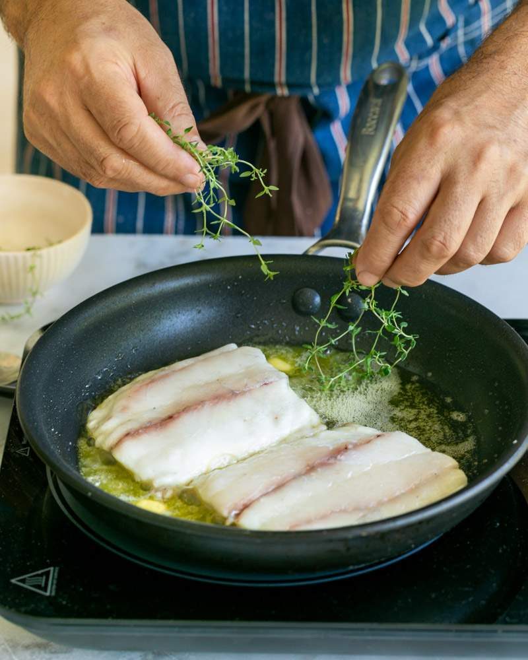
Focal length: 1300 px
the black pan base @ (133, 558) depth (from camera): 0.624 m
the white fish fillet @ (200, 416) depth: 0.702 m
depth to the metal pan handle @ (366, 156): 0.837 m
d(the metal pan handle @ (366, 156), the white fish fillet @ (200, 416)): 0.231 m
point-to-point distance the spot at pixel (286, 136)–the black pan base @ (133, 558): 0.431 m
depth of the spot at pixel (152, 155): 0.678 m
the spot at pixel (217, 47) depth: 0.941 m
true distance the spot at pixel (264, 17) to the spot at pixel (152, 155): 0.287 m
